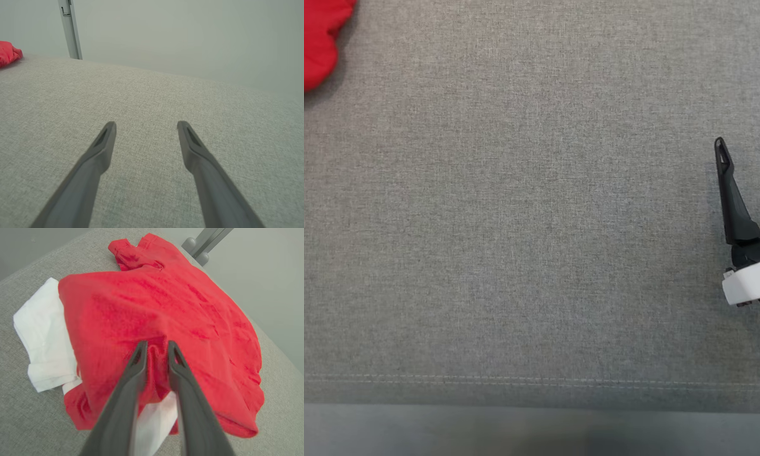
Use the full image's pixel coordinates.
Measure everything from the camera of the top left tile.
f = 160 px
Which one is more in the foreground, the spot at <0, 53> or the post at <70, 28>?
spot at <0, 53>
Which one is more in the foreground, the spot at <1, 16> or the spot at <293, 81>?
spot at <293, 81>
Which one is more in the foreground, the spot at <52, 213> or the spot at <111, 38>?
spot at <52, 213>
